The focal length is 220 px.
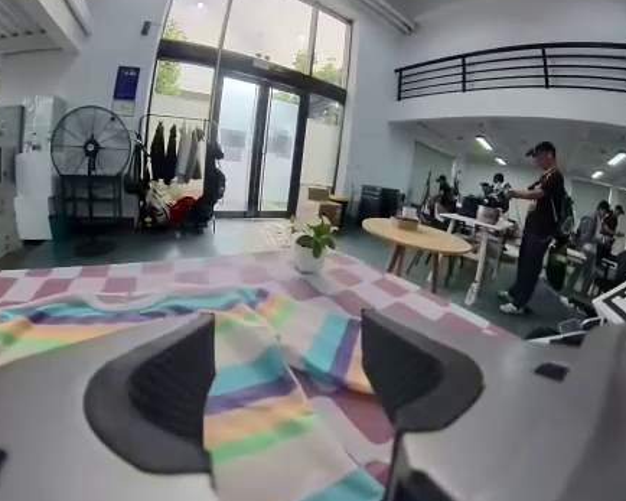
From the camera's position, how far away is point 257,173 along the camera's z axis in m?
3.446

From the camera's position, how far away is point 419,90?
147.04 inches

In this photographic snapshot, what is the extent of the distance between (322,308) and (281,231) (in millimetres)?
2892

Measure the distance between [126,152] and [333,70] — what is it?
4044 millimetres

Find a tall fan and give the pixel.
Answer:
(88, 150)

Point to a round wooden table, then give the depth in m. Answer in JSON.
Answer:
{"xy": [419, 234], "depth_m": 1.136}

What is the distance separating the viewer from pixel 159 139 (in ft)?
6.865

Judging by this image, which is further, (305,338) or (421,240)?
(421,240)

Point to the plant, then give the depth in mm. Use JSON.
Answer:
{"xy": [315, 244], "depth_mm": 492}

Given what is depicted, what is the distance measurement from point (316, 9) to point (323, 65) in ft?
4.110

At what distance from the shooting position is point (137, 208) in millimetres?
2310

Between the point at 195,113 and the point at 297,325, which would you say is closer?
the point at 297,325

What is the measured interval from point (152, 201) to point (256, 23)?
3.366 meters

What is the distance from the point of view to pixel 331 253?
0.691m

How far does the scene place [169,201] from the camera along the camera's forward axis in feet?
8.354

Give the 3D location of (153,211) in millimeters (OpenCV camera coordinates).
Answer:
(-1980, -423, 2272)

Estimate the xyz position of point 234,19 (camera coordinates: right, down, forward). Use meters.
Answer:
(-1.189, -3.628, 2.131)

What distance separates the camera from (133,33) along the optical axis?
135.4 centimetres

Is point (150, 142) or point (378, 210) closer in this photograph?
point (150, 142)

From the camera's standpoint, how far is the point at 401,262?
1408mm
